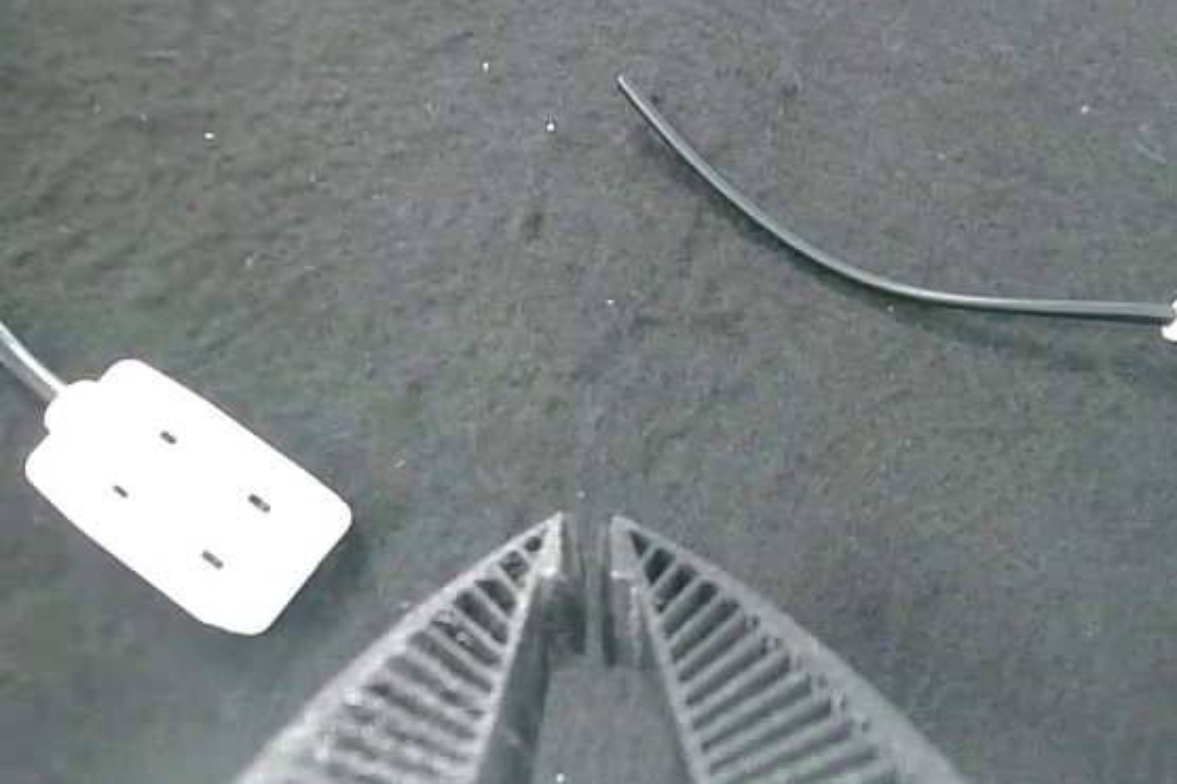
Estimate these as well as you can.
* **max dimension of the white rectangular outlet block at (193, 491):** 0.056 m
